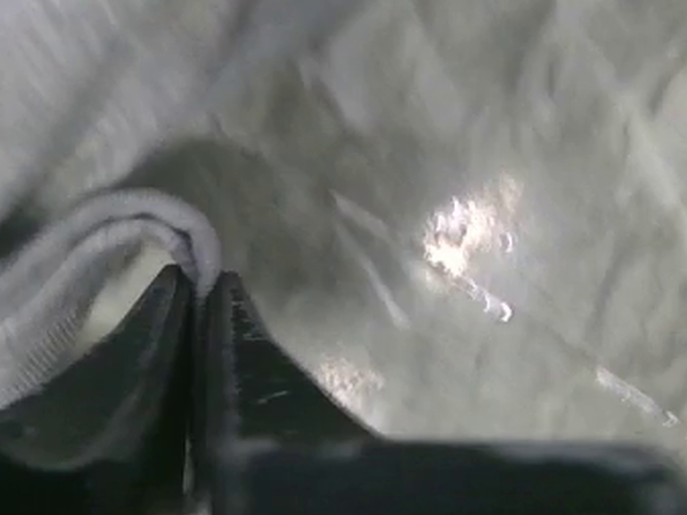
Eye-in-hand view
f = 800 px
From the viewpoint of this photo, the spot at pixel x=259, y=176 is 15 cm away.
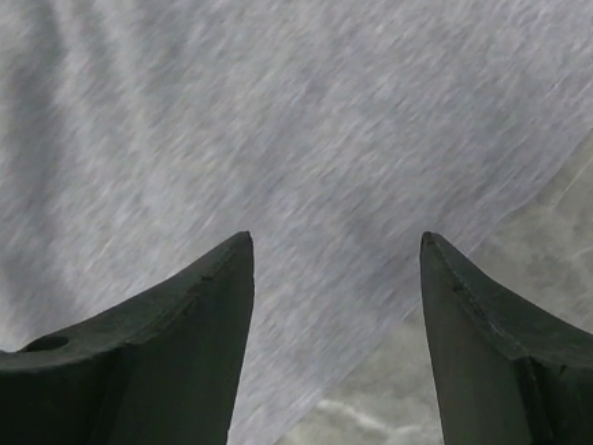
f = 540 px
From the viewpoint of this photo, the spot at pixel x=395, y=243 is 20 cm away.
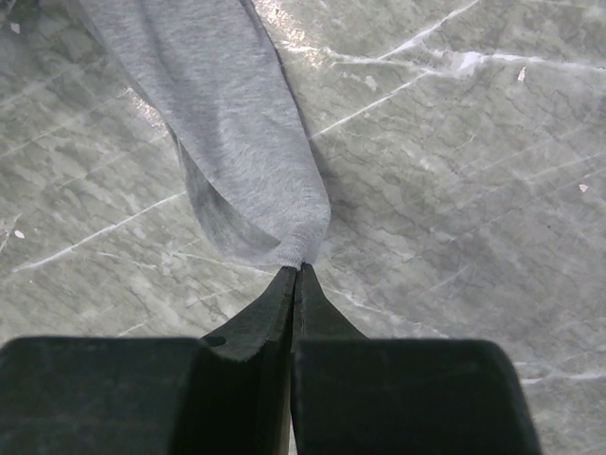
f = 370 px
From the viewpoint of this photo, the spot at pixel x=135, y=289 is 28 cm away.
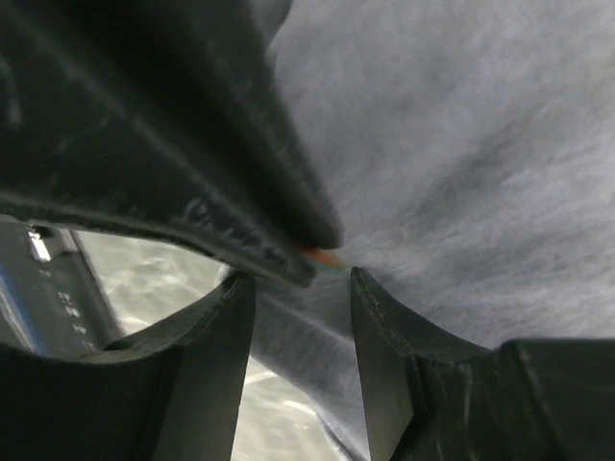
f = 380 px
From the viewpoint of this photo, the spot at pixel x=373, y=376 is 9 cm away.
